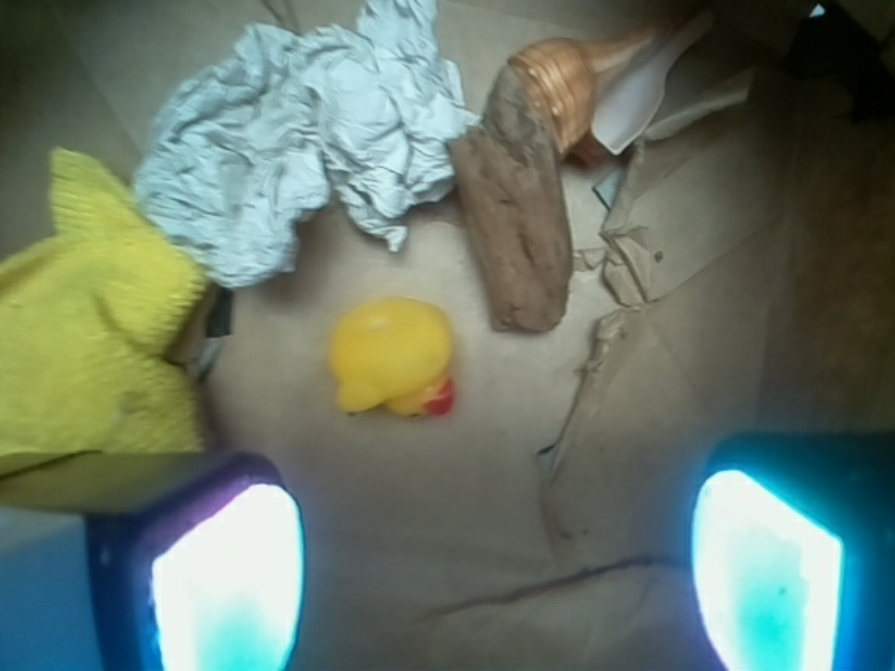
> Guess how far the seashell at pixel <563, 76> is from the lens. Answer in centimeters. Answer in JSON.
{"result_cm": 11.4}
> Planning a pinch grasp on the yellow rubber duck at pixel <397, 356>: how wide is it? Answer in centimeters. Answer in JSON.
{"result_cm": 3.1}
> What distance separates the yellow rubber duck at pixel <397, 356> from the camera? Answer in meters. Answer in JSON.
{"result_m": 0.122}
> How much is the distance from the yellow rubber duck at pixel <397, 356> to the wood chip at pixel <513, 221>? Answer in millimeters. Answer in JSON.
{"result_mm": 42}
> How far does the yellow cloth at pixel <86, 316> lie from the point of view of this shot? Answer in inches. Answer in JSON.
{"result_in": 4.0}
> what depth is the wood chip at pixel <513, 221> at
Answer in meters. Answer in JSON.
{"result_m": 0.112}
